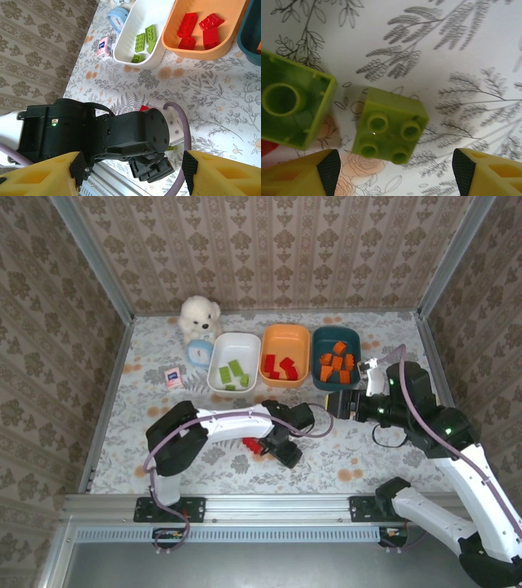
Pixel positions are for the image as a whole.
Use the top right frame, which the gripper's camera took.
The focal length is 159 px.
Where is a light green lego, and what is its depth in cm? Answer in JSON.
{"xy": [389, 126], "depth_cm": 7.5}
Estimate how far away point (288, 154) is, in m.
0.103
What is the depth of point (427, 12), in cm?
7.4
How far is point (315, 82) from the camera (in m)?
0.079
